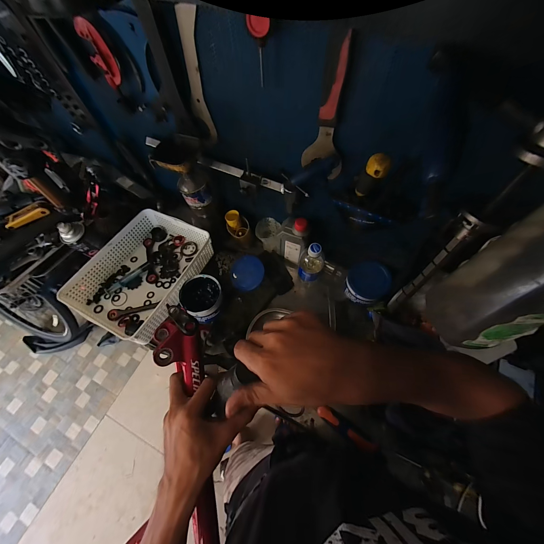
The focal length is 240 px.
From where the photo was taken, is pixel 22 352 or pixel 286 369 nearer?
pixel 286 369

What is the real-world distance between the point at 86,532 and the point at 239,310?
136.8 centimetres

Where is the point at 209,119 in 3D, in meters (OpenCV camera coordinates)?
(-0.125, -0.307, 0.482)

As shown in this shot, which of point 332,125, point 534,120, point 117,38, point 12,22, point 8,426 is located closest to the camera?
point 534,120

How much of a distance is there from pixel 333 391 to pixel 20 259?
2.932ft

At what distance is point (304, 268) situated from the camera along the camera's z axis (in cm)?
62.1

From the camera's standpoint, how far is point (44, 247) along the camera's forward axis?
665 mm

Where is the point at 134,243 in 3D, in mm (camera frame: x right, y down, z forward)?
(-411, -86, 719)

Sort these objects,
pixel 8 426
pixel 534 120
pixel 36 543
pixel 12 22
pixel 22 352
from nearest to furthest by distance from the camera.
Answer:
pixel 534 120 < pixel 12 22 < pixel 36 543 < pixel 8 426 < pixel 22 352

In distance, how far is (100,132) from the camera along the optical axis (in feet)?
2.209

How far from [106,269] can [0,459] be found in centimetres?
147.4

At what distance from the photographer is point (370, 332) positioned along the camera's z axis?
2.010ft

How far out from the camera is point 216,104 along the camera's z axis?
45.7cm

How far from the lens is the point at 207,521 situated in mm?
370

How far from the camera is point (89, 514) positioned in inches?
43.70

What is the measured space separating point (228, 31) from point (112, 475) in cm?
175.9

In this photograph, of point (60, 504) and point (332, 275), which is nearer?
point (332, 275)

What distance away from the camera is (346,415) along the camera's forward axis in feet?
1.789

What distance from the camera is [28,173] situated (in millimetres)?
414

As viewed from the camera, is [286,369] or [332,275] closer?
[286,369]

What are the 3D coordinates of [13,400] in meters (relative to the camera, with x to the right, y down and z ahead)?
(-1.483, 0.735, 1.377)

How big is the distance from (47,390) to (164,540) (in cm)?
165.8

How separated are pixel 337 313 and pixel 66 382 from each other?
1665mm
